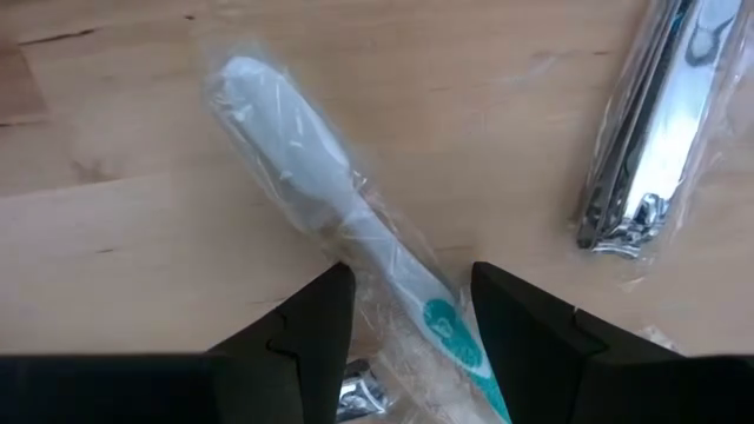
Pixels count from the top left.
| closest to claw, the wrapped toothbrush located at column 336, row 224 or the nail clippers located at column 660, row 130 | the wrapped toothbrush |
